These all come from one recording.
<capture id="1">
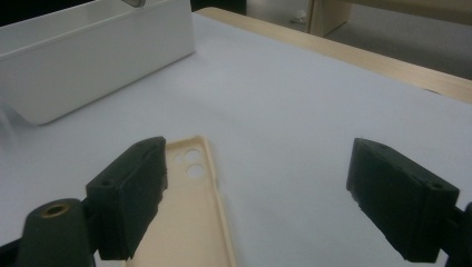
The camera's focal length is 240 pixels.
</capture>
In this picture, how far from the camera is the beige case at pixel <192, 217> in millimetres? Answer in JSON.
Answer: {"result_mm": 208}
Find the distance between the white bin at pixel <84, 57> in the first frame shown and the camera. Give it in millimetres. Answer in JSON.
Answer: {"result_mm": 297}
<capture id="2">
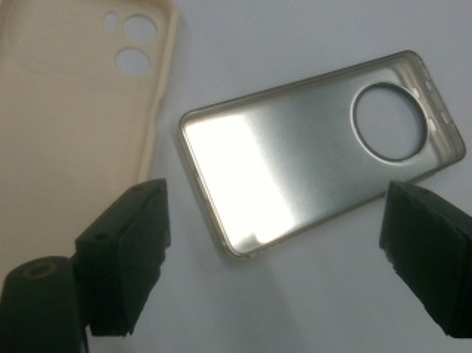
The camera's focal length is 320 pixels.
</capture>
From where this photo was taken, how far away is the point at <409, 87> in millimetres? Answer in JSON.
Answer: {"result_mm": 212}
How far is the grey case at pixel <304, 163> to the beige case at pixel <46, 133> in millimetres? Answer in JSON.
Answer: {"result_mm": 132}
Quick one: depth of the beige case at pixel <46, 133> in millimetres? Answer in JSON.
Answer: {"result_mm": 152}
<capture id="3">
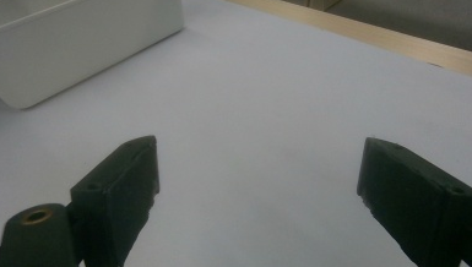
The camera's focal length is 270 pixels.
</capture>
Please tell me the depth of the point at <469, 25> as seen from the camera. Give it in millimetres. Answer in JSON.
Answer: {"result_mm": 1629}
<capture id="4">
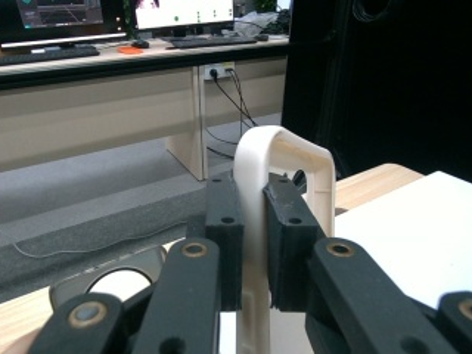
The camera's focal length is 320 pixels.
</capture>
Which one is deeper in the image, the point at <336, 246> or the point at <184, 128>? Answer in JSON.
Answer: {"result": "point at <184, 128>"}
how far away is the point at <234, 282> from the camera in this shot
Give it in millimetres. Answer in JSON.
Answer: {"result_mm": 81}
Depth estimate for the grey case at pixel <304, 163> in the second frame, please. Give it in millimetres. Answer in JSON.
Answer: {"result_mm": 181}
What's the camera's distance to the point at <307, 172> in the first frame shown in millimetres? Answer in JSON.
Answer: {"result_mm": 233}
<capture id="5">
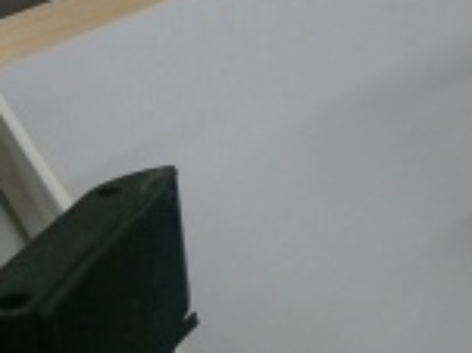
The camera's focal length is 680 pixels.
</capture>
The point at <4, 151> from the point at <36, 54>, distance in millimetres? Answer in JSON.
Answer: {"result_mm": 177}
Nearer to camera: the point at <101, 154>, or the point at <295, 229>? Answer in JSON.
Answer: {"result": "point at <295, 229>"}
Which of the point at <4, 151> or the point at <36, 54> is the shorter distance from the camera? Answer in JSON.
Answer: {"result": "point at <4, 151>"}
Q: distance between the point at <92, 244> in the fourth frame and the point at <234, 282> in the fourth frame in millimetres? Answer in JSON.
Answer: {"result_mm": 1542}
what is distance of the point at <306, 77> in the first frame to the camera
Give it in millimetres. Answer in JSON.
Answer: {"result_mm": 345}
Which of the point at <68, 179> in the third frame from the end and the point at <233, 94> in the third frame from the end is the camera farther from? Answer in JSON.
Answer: {"result": "point at <233, 94> in the third frame from the end"}
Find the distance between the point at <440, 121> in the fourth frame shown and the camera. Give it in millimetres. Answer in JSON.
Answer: {"result_mm": 1100}
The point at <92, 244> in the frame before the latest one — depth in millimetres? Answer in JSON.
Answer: {"result_mm": 1444}
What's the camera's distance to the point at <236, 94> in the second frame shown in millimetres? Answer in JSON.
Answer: {"result_mm": 181}
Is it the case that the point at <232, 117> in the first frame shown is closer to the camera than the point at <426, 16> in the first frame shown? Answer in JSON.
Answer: {"result": true}
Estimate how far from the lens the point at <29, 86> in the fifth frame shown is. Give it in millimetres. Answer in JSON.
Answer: {"result_mm": 390}
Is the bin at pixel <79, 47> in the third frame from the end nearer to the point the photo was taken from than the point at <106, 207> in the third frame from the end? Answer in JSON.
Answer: {"result": false}
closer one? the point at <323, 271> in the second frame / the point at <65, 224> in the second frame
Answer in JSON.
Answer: {"result": "point at <65, 224> in the second frame"}
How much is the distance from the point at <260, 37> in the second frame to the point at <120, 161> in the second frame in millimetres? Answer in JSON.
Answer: {"result_mm": 110}
